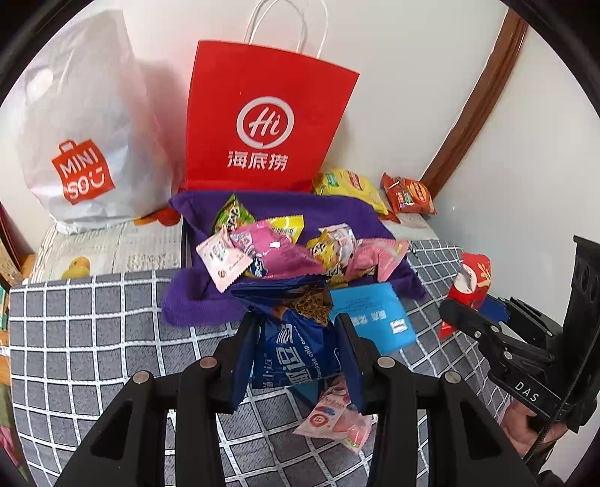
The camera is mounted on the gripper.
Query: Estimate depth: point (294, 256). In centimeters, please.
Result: approx. 26.5 cm
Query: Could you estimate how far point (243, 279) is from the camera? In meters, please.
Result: approx. 0.275 m
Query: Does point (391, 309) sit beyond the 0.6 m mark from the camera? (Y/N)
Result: N
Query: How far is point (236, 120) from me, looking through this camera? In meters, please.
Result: approx. 0.270 m
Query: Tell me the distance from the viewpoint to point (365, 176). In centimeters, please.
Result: approx. 57.3 cm
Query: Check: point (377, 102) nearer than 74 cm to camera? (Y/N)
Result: Y
